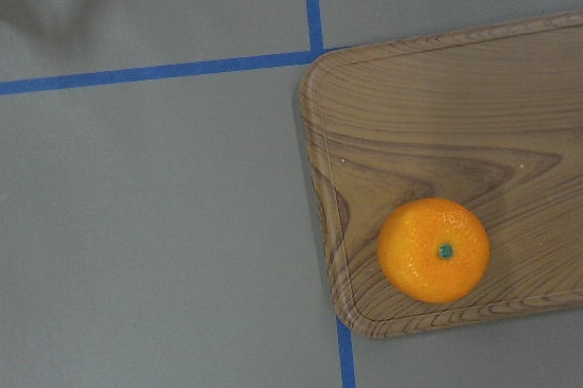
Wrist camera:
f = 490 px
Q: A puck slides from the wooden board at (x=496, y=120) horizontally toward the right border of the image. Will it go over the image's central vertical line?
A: No
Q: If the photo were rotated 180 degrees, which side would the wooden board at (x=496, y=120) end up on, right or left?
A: Left
